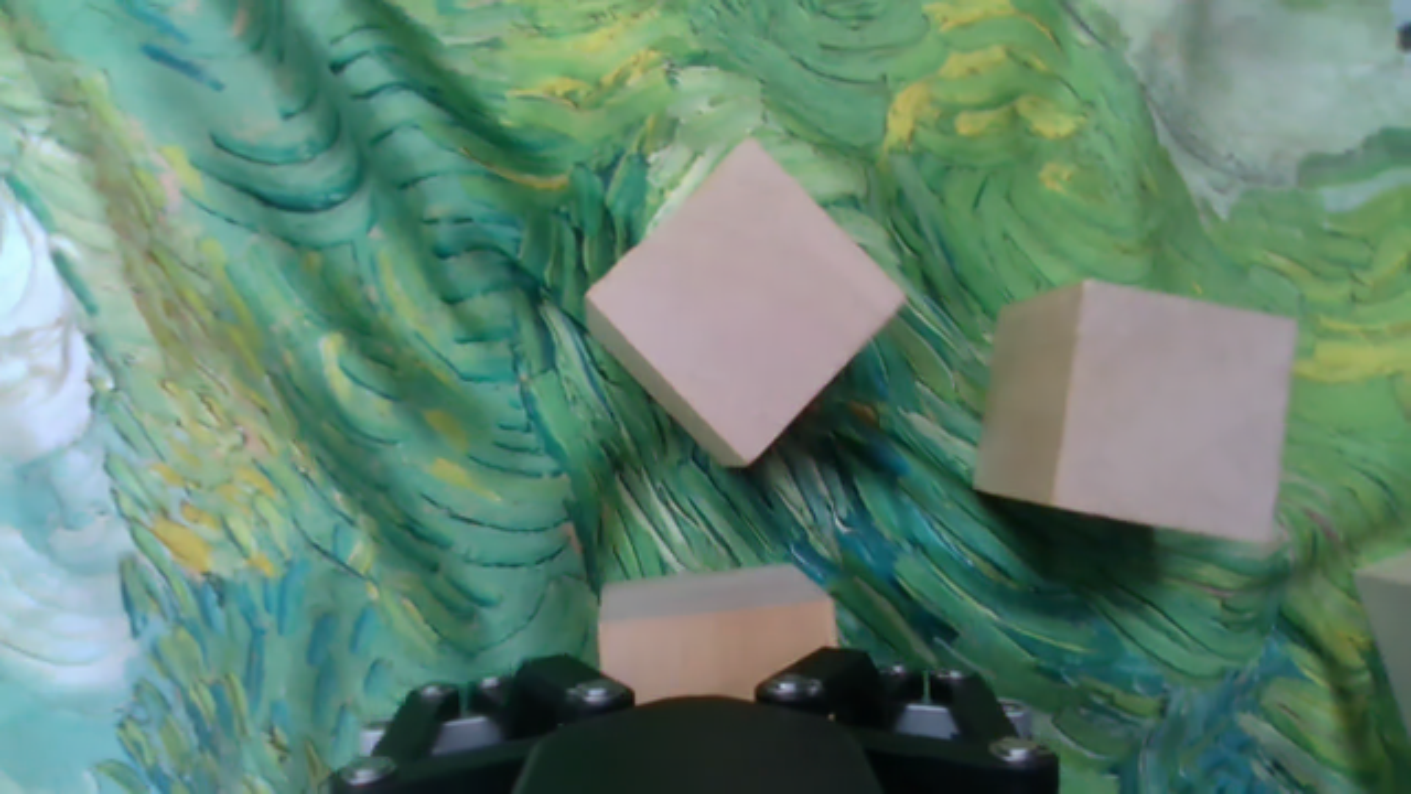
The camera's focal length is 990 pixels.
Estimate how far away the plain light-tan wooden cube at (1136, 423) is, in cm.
24.5
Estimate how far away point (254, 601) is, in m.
0.28
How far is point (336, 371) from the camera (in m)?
0.28
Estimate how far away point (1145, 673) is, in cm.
28.3
